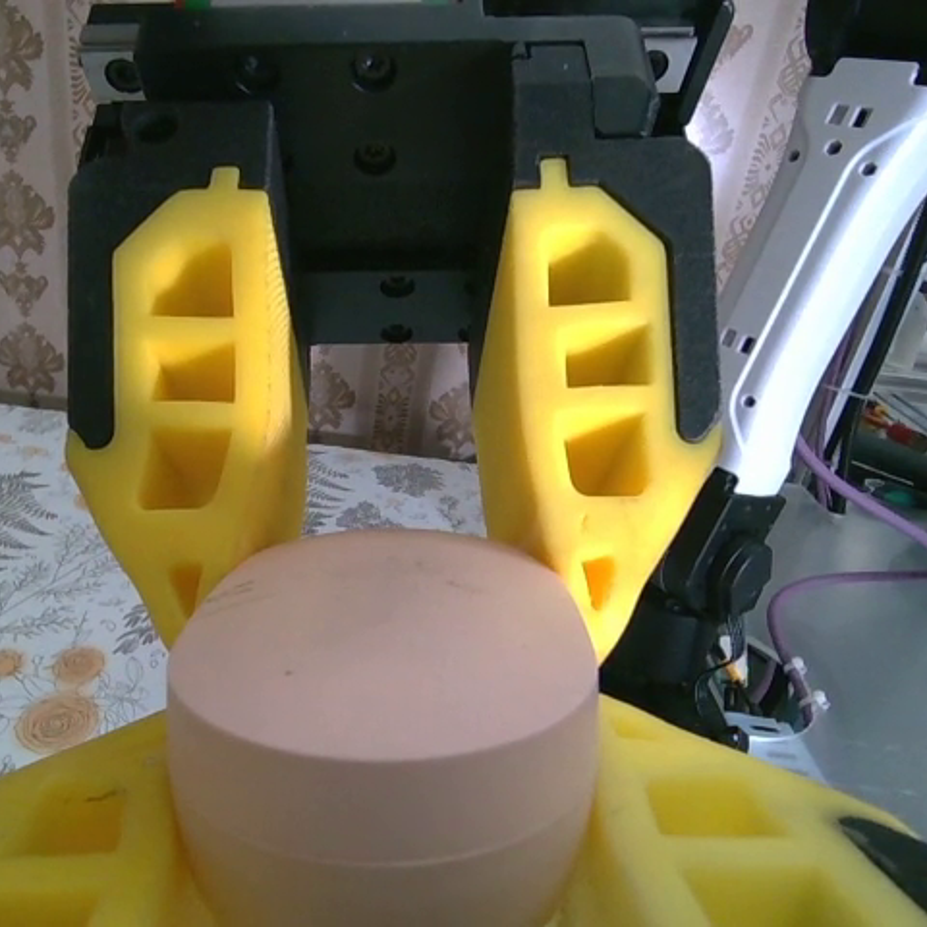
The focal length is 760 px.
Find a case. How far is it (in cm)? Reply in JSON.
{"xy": [381, 676], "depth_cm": 6.2}
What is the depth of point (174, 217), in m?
0.095
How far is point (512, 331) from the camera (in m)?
0.094
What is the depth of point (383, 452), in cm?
75.0
